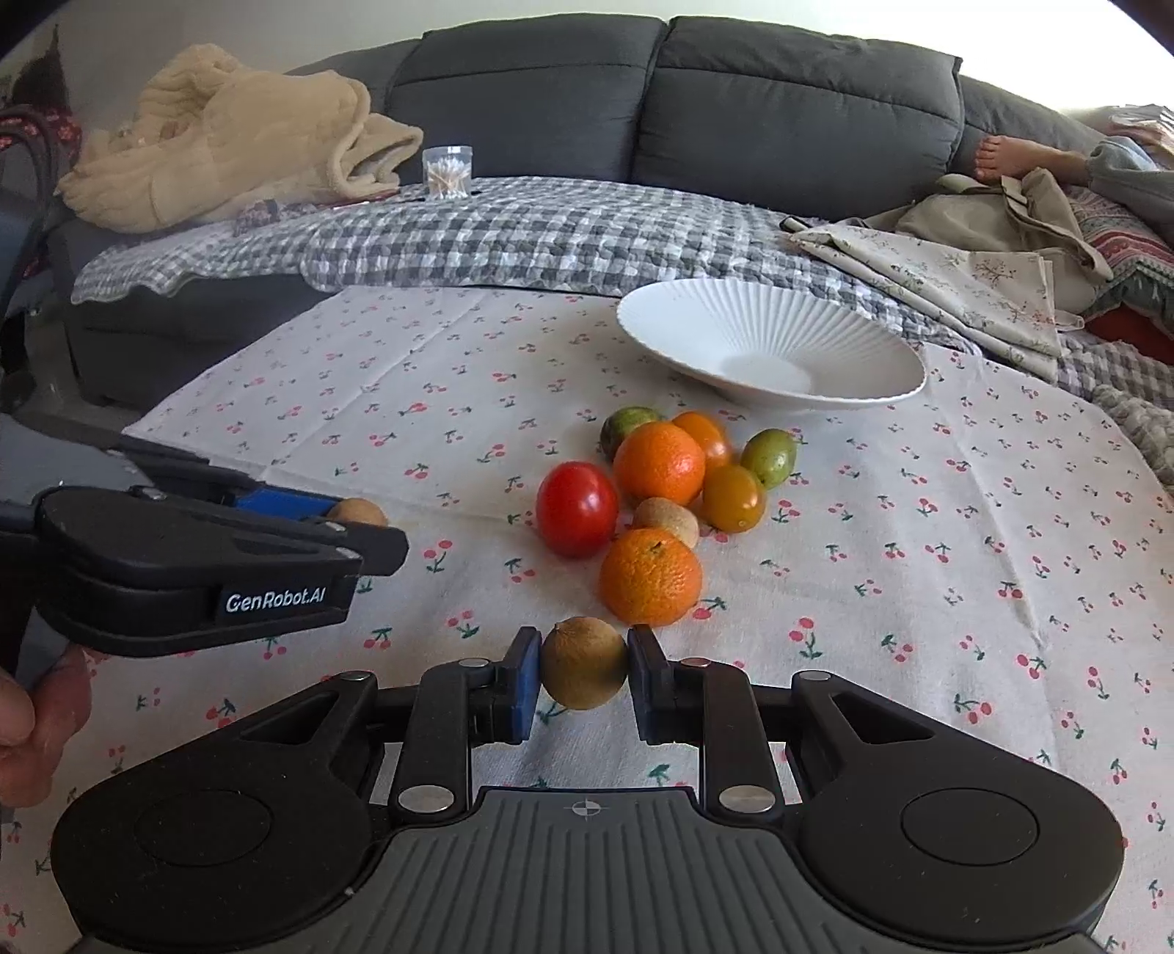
If a vertical crop line were drawn between the red tomato located at (x=577, y=511) and the green fruit located at (x=768, y=455), which side, left or right, should you keep to retain the red tomato located at (x=577, y=511)?
left

If the image were flipped top to bottom before planning, on which side, right or left, would the green fruit located at (x=768, y=455) appear?
right

